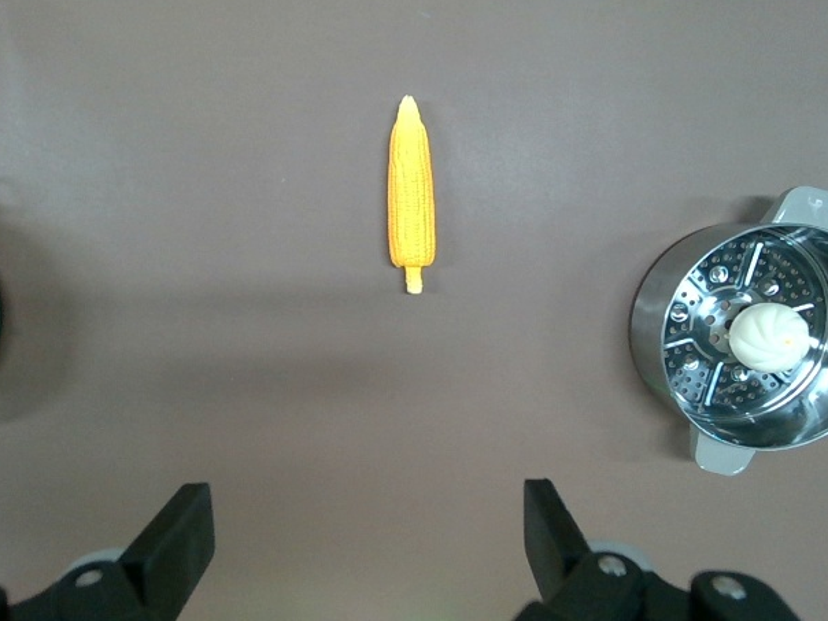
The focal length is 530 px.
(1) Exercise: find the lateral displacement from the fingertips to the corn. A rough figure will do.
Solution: right: 0.02 m
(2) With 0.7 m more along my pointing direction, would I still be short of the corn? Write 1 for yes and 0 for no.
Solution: 0
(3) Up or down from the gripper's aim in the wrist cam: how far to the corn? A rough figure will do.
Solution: up: 0.11 m
